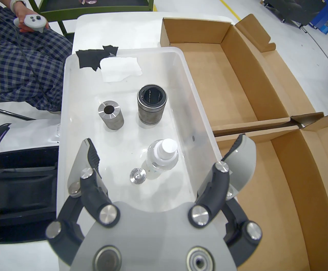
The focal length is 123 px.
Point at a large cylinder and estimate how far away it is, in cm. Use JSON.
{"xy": [152, 105], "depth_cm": 20.5}
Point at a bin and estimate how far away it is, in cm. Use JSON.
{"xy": [198, 107], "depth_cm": 18.1}
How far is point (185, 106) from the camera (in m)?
0.222
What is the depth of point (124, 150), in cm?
24.4
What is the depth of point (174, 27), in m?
0.326
